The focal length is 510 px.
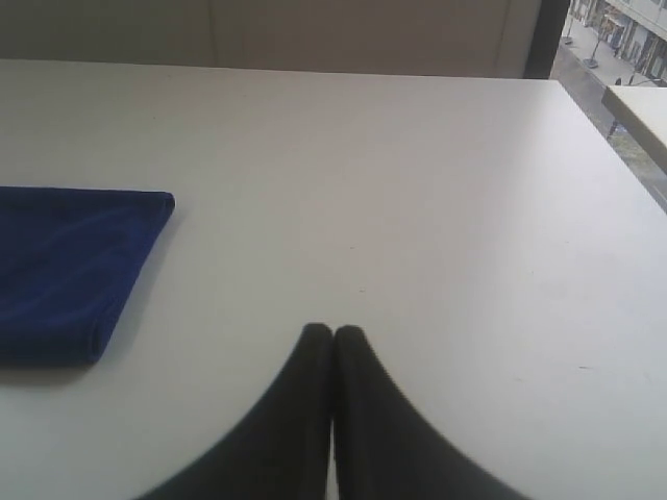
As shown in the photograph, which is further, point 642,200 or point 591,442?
point 642,200

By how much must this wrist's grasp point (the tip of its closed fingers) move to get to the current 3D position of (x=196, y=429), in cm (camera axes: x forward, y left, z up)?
(15.0, 7.0, -7.3)

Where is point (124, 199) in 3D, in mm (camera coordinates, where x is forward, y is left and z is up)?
(403, 162, 23)

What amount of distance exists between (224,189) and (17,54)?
0.540 metres

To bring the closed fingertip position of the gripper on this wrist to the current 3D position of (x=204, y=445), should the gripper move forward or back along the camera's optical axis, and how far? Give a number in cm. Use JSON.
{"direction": "forward", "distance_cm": 14.4}

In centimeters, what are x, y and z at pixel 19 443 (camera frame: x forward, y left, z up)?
(26.1, 15.8, -10.8)

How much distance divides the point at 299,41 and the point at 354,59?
9.1cm

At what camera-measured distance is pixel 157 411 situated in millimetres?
278

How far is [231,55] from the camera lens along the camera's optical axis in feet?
2.600

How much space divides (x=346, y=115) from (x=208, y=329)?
1.093ft

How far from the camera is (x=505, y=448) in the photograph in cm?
26.7

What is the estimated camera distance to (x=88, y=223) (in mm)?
381

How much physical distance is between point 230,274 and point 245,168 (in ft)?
0.482

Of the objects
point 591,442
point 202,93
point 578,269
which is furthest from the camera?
point 202,93

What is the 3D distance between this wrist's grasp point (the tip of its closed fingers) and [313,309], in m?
0.222

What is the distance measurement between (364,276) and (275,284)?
0.208 ft

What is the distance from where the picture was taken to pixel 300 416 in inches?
3.09

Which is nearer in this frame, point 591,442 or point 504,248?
point 591,442

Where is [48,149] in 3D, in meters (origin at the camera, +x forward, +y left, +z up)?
(0.497, 0.272, 0.076)

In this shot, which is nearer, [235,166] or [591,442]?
[591,442]

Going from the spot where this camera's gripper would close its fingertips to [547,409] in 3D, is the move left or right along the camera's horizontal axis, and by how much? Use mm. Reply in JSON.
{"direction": "right", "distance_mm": 120}

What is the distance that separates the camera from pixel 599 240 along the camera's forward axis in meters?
0.410

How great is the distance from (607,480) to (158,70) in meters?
0.638

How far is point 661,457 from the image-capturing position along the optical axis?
266mm

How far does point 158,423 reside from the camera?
27.3 centimetres

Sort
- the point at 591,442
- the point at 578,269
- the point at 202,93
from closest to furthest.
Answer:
the point at 591,442, the point at 578,269, the point at 202,93

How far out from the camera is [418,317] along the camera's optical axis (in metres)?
0.338
